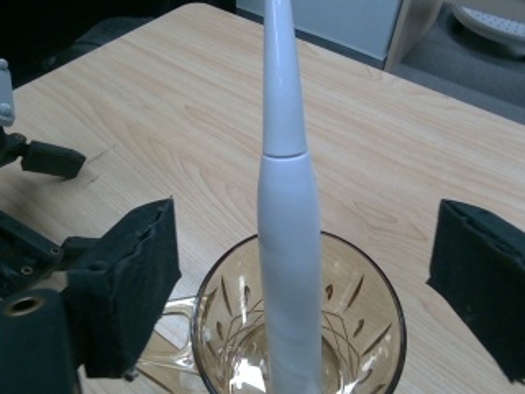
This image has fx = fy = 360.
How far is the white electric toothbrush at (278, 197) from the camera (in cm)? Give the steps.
Actual size ≈ 2.1 cm
Edge pixels: (258, 197), (317, 197)
Apparent size = 317 − 258 = 59 px
Distance from the camera = focal length × actual size / apparent size = 360 × 2.1 / 59 = 12.8 cm
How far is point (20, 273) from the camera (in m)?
0.18
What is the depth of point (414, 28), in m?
1.38
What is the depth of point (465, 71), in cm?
138.7
